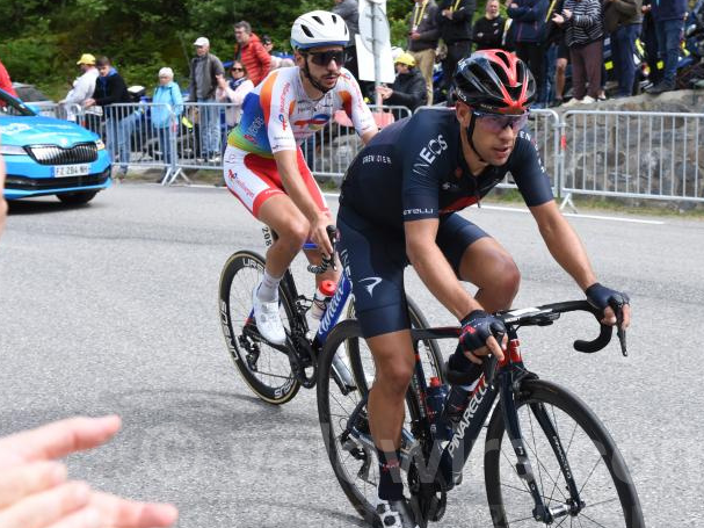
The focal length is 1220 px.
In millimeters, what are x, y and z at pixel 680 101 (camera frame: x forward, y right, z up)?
(15712, 4295, 2127)

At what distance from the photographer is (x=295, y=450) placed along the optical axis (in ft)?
19.8

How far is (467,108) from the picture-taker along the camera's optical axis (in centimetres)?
441

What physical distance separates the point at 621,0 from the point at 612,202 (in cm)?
303

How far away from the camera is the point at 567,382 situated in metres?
6.97

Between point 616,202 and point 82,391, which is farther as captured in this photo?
point 616,202

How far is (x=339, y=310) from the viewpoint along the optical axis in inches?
227

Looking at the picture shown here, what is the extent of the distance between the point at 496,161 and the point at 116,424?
303 centimetres

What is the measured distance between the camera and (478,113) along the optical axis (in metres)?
4.33

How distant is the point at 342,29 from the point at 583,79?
11.2 meters

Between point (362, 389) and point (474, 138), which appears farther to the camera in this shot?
point (362, 389)

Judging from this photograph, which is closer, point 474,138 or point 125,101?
point 474,138

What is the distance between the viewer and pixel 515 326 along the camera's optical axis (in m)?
4.10

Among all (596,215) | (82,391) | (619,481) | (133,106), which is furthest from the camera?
(133,106)

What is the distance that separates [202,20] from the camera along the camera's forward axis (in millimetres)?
30001

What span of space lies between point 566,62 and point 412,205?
45.3ft

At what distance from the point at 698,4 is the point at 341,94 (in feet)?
40.9

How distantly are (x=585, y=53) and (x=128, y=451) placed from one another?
472 inches

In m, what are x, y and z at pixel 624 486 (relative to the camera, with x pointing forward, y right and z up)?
(3.75, 0.85, -0.69)

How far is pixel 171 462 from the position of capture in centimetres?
588

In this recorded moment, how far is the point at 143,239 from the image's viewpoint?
12594mm

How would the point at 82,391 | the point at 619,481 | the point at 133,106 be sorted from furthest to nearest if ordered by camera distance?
the point at 133,106 > the point at 82,391 > the point at 619,481

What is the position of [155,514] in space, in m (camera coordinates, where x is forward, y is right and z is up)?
(1.58, -0.25, -0.32)
